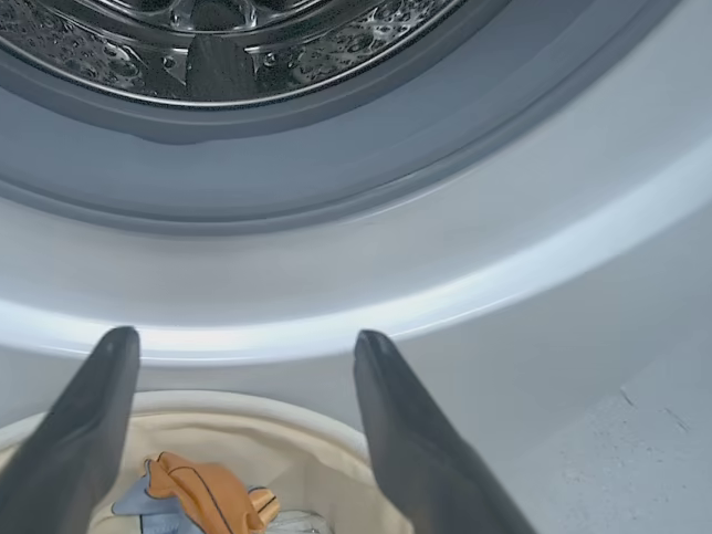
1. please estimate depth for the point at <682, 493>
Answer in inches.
23.4
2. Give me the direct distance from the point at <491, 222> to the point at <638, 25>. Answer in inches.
3.8
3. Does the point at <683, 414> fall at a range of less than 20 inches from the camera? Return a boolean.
False
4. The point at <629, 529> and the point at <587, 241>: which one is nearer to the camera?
point at <587, 241>
